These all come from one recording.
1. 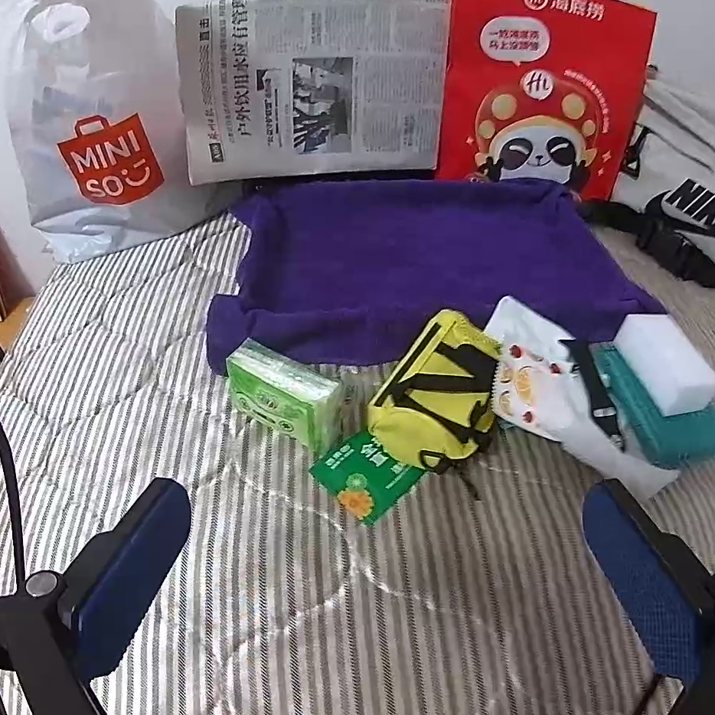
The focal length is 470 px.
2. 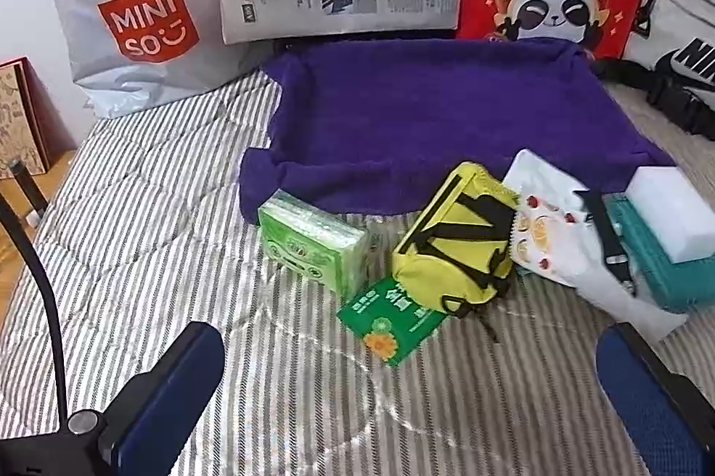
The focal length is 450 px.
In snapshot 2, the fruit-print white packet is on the right.
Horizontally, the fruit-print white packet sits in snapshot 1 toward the right.
